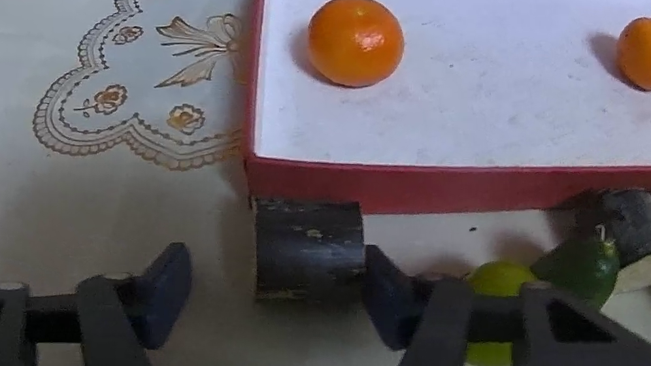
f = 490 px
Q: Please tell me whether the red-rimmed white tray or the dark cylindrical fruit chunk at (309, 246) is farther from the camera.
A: The red-rimmed white tray
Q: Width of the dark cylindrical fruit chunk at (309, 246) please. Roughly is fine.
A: 3cm
